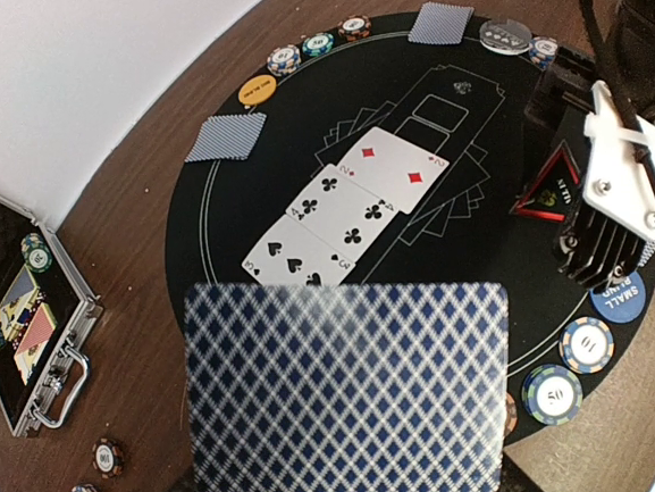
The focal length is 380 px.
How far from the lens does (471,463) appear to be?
0.06m

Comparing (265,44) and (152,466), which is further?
(265,44)

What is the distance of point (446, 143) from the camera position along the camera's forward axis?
321 millimetres

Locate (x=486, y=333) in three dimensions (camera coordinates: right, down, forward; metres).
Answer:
(0.030, 0.016, 0.066)

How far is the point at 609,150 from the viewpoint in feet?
0.38

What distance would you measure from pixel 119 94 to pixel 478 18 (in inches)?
19.39

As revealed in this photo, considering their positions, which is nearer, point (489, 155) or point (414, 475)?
point (414, 475)

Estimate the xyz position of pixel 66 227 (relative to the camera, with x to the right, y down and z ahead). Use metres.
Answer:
(-0.370, -0.028, 0.457)

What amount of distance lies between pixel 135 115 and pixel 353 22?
33.7 cm

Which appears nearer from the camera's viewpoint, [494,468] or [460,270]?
[494,468]

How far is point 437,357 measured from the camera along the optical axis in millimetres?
65

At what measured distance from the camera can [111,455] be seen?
11.30 inches

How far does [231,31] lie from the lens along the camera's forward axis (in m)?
0.53

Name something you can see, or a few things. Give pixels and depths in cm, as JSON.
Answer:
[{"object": "red triangle marker", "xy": [552, 191], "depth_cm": 23.9}, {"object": "open case", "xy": [33, 316], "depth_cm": 37.9}]

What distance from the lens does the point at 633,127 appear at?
0.377 feet

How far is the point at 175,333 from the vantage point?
0.33 m

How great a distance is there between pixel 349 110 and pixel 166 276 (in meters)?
0.25

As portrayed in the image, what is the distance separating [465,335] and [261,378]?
0.125 ft
